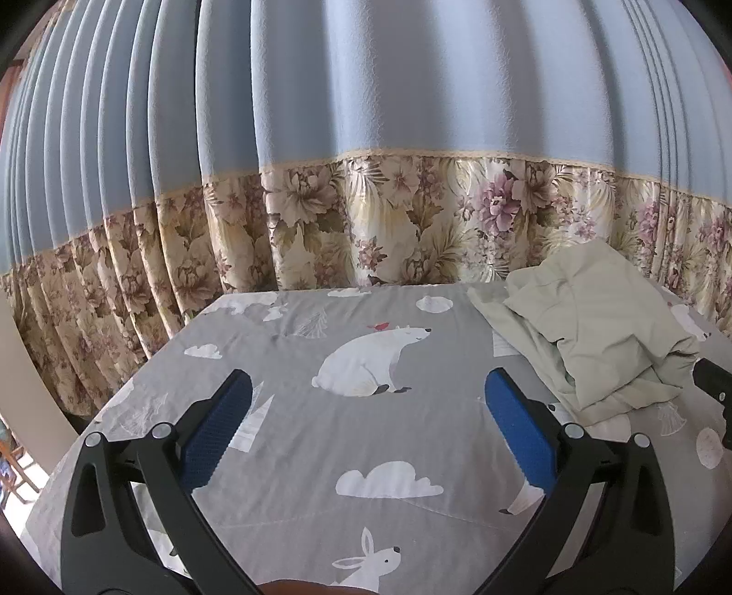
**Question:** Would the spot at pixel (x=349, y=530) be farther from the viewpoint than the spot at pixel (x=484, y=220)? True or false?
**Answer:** false

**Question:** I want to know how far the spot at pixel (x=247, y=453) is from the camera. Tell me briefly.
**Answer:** 21.2 cm from the camera.

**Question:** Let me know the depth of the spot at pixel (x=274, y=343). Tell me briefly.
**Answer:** I'd say 38.2 cm.

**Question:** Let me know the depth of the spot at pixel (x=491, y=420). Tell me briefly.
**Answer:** Depth: 22.3 cm.

